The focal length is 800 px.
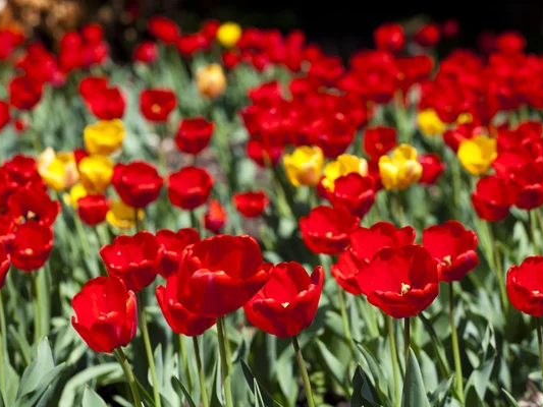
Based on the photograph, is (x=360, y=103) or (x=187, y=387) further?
(x=360, y=103)

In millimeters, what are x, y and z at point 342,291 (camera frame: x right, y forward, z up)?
(226, 2537, -279)

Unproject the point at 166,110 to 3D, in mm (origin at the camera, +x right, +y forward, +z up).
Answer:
(-484, 3689, 430)

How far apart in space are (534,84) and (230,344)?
1.82 m

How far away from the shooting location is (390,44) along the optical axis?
5.05 m

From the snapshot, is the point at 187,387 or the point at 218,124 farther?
the point at 218,124

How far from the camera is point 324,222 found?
2.07 m

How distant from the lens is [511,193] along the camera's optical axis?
2158 millimetres

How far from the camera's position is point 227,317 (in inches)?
101

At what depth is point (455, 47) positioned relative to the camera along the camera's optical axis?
768 centimetres

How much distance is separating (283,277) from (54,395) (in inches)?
34.6

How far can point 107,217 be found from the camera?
9.54ft

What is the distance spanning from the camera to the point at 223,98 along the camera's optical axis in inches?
227

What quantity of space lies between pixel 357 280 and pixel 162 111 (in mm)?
2232

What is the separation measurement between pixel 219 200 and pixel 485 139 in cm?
132

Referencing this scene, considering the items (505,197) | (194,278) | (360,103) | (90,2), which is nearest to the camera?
(194,278)

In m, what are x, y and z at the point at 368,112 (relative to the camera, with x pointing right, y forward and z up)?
(0.45, 3.75, 0.43)

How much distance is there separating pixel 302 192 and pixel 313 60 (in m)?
1.42

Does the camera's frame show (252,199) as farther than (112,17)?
No

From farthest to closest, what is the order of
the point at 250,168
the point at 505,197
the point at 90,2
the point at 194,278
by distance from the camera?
the point at 90,2
the point at 250,168
the point at 505,197
the point at 194,278

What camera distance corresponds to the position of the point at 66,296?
8.73ft

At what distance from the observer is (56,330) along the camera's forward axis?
2346 millimetres

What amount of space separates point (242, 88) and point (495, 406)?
4.08 meters
